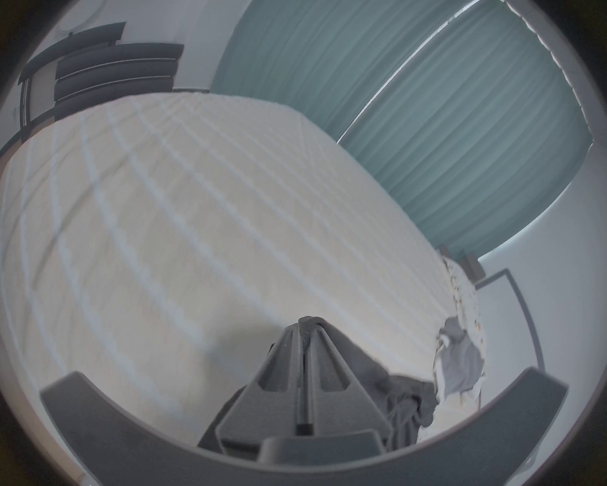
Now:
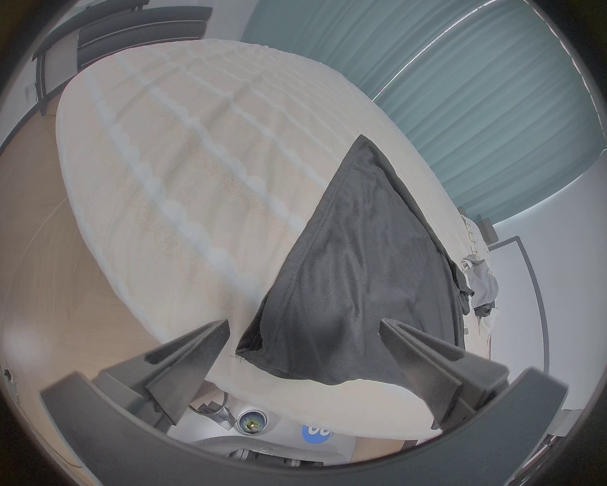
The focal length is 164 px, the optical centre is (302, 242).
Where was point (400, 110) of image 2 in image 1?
[370, 148]
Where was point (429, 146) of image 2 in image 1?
[405, 182]
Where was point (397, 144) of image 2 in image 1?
[351, 198]
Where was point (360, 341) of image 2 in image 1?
out of view
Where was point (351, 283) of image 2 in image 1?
out of view
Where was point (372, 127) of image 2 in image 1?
[309, 184]
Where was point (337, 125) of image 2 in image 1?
[212, 213]
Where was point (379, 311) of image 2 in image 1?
out of view
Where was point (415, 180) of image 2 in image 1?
[369, 251]
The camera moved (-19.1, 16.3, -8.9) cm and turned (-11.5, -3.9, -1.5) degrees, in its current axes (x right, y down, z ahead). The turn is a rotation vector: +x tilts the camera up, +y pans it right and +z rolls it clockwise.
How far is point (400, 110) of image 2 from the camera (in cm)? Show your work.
In image 1: (370, 148)
Lens distortion: too large to triangulate
Depth ≈ 101.9 cm
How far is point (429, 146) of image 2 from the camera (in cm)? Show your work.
In image 1: (405, 182)
Lens distortion: too large to triangulate
Depth ≈ 107.9 cm
